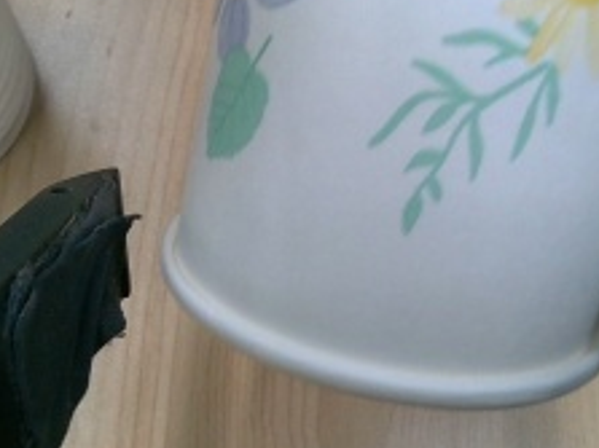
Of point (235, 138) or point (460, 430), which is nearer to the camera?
point (235, 138)

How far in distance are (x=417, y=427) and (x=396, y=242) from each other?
124 millimetres

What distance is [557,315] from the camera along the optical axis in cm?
6.9

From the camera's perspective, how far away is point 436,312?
0.211 feet

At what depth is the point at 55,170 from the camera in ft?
0.55

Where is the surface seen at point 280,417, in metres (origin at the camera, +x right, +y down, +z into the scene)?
(-0.005, 0.053, 0.164)

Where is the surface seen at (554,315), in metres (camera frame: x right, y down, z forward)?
(0.030, 0.011, 0.069)

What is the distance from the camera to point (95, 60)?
0.18 meters

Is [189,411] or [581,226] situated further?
[189,411]

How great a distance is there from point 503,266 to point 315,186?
0.02 m

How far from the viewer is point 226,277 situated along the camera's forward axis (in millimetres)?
71

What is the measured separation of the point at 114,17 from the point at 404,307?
15.5 centimetres

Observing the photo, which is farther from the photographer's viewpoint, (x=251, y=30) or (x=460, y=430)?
(x=460, y=430)

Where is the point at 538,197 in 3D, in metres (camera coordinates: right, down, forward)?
(0.025, -0.003, 0.062)

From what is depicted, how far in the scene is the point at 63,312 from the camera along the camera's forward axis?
0.246 feet

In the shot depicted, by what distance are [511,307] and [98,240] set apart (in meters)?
0.06

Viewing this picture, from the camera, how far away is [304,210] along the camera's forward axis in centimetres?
6.3

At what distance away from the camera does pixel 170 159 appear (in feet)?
0.57

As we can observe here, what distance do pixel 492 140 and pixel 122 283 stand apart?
6.3cm

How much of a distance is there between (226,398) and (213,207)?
0.10 metres

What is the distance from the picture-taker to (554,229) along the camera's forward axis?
0.211ft
